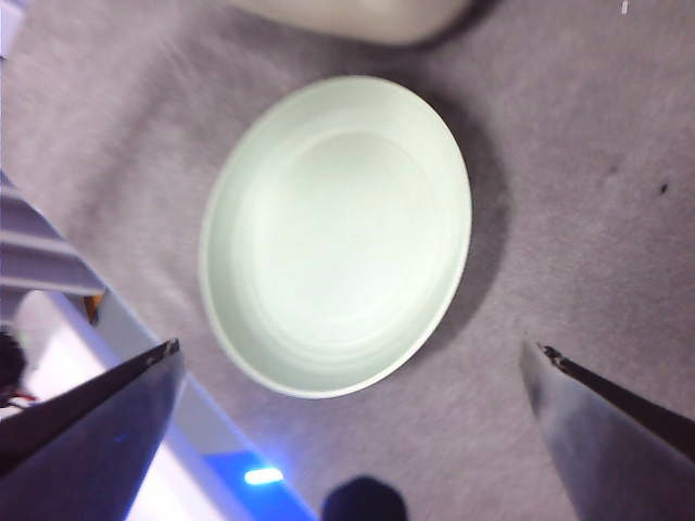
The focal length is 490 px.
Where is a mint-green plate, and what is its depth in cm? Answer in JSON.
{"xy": [337, 227], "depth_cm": 32.2}
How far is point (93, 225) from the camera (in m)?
0.474
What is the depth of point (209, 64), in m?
0.428
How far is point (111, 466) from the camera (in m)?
0.085
